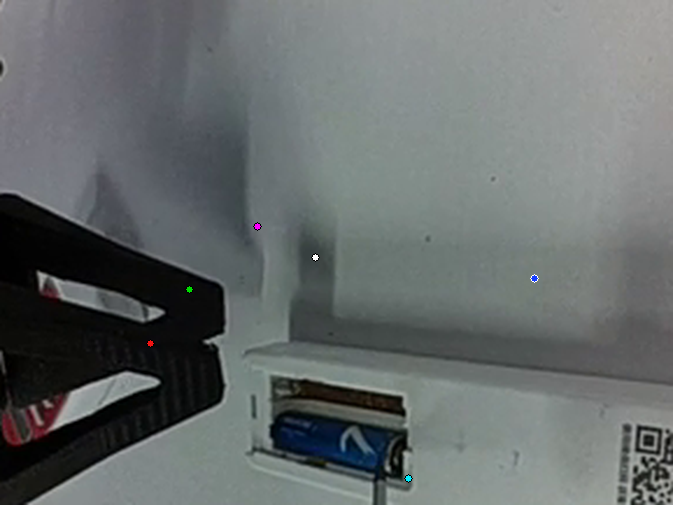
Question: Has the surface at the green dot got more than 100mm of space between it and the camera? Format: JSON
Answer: {"answer": true}

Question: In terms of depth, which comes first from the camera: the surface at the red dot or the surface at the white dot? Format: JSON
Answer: {"answer": "surface at the red dot"}

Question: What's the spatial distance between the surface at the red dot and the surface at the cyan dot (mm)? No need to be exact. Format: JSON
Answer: {"answer_mm": 70}

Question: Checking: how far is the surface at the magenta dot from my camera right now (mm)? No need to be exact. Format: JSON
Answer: {"answer_mm": 249}

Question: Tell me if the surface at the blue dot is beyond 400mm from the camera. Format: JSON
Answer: {"answer": false}

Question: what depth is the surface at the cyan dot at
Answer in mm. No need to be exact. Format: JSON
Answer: {"answer_mm": 185}

